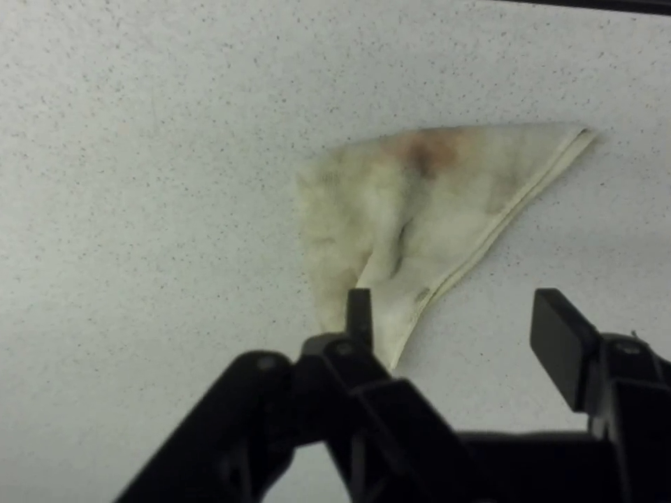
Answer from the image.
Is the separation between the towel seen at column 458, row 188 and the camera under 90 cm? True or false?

True.

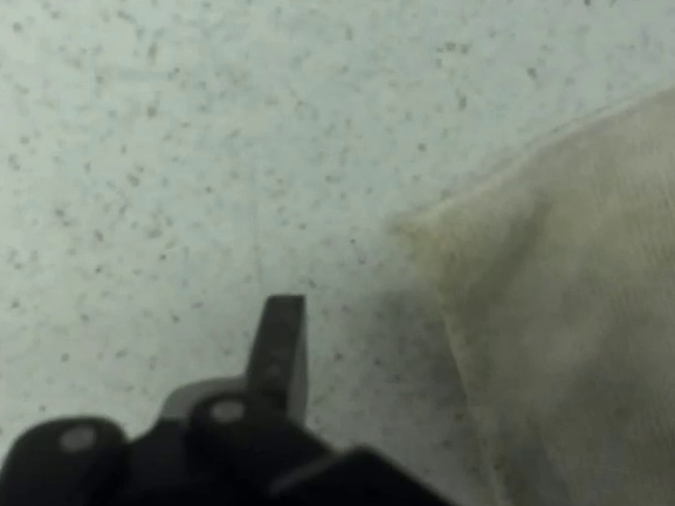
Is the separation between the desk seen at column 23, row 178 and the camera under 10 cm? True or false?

False.

